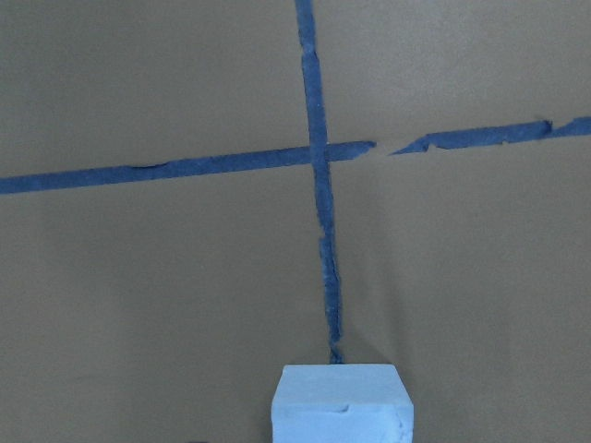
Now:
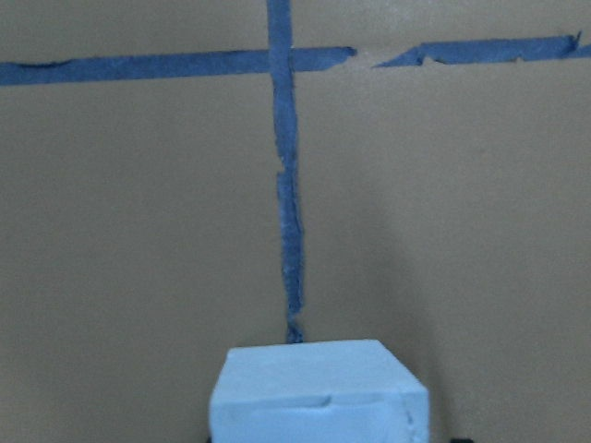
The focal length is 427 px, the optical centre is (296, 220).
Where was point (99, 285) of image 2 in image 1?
[195, 322]
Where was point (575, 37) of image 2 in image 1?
[550, 121]
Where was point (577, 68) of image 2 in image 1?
[553, 146]
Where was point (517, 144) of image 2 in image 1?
[504, 209]
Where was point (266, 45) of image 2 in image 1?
[308, 143]
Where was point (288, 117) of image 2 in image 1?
[326, 195]
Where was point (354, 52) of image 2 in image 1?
[374, 144]
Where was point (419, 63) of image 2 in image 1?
[425, 149]
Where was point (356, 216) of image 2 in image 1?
[380, 268]
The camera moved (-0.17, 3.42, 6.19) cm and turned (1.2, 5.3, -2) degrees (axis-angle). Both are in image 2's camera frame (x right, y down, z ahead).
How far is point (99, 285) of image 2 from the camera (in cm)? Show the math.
Same point in image 1: (195, 322)
Lens distortion: small
Corrected for the turn = (195, 322) rotated by (-1.2, -5.3, 2) degrees = (148, 330)
Parallax in x = 148 - 99 = 49 px
Pixels from centre = 148 - 296 = -148 px
Depth = (focal length * move right - pixels from centre * move ahead) / parallax = (427 * (-0.17) - (-148) * 6.19) / 49 = (-72.59 - (-916.12)) / 49 = 843.53 / 49 = 17.2 cm
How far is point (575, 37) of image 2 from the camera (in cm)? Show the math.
Same point in image 1: (550, 121)
Lens distortion: small
Corrected for the turn = (550, 121) rotated by (-1.2, -5.3, 2) degrees = (501, 143)
Parallax in y = 143 - 37 = 106 px
Pixels from centre = 143 - 220 = -77 px
Depth = (focal length * move down - pixels from centre * move ahead) / parallax = (427 * 3.42 - (-77) * 6.19) / 106 = (1460.34 - (-476.63)) / 106 = 1936.97 / 106 = 18.3 cm
